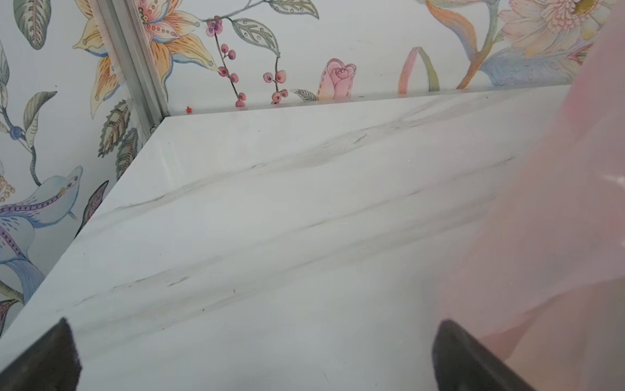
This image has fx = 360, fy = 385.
From the viewpoint of this photo, the spot at (429, 32) is 458 mm away.
The picture puts the spot at (470, 73) at a depth of 486 mm.
By my estimate, the spot at (62, 52) is 356 mm from the camera.
For the spot at (295, 269) versus the spot at (400, 123), closer to the camera is the spot at (295, 269).
The spot at (93, 287) sits 280 mm from the camera.
Taking depth into account, the spot at (181, 237) and the spot at (429, 32) are 373 mm apart.
In this image, the depth of the spot at (181, 237) is roughly 314 mm.
The distance separating the spot at (295, 269) and the spot at (470, 73) is roughly 356 mm.
